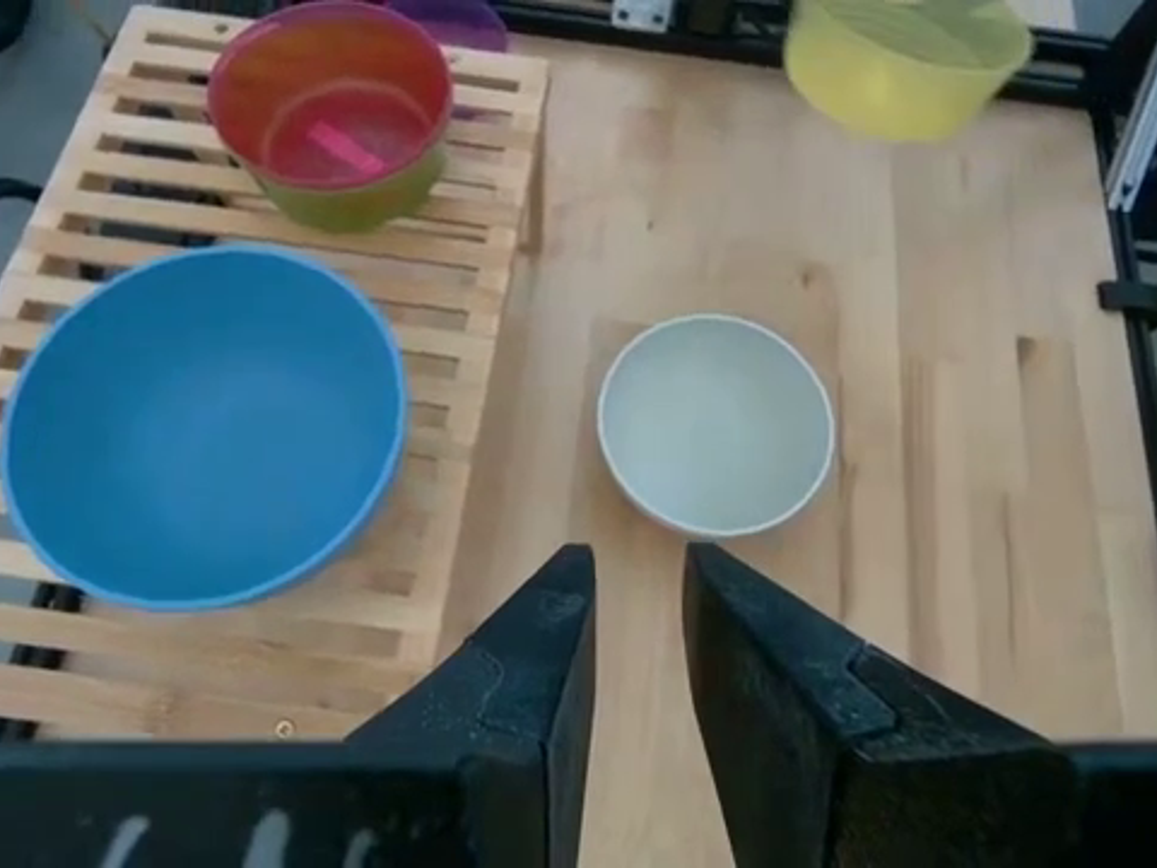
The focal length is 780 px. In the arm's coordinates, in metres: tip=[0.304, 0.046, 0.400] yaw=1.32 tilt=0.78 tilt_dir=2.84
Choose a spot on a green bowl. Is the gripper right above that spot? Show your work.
Green bowl: pixel (365, 198)
Spot straight below the gripper: (568, 749)
Error right in the image ≈ -0.108 m
Error up in the image ≈ 0.240 m
Image right, in the arm's axes = (cos(yaw), sin(yaw)) = (cos(1.32), sin(1.32)) = (0.248, 0.969)
Image up, in the arm's axes = (-sin(yaw), cos(yaw)) = (-0.969, 0.248)
Move = error right × image right + error up × image up = -0.108 × (0.248, 0.969) + 0.240 × (-0.969, 0.248) = (-0.259, -0.045) m
New position = tip + move = (0.304, 0.046) + (-0.259, -0.045) = (0.045, 0.001) m
Distance to move = √((-0.259)² + (-0.045)²) = 0.263 m
Lined up (within 0.02 m)? 0.263 ≥ 0.02, so no
